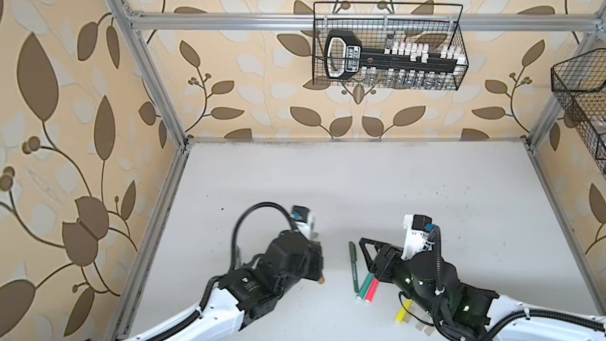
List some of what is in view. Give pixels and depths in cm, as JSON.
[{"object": "black socket rail tool", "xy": [401, 65], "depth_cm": 84.4}]
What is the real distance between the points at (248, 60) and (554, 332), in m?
0.930
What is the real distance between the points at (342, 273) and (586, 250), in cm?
67.4
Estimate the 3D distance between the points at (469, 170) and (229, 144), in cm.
77.9
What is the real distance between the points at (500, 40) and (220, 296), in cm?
92.3
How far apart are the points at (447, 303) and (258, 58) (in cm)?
79.3
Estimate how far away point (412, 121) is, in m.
1.210
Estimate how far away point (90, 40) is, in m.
0.822
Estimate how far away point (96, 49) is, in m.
0.848
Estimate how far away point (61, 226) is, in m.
0.742
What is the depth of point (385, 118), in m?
1.203
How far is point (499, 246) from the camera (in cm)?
98.1
